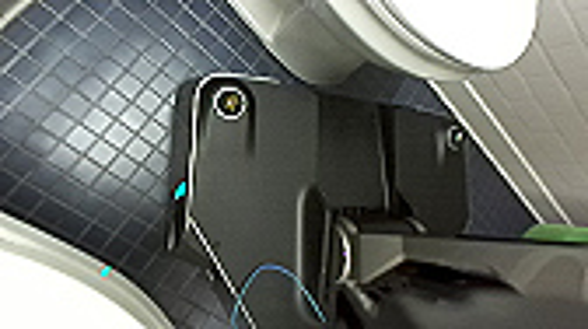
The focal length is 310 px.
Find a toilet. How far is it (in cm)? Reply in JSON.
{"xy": [442, 40], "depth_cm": 46.8}
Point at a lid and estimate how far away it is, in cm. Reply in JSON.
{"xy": [477, 29], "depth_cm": 49.6}
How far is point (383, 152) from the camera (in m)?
0.700
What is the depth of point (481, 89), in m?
1.035
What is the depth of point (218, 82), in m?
0.526
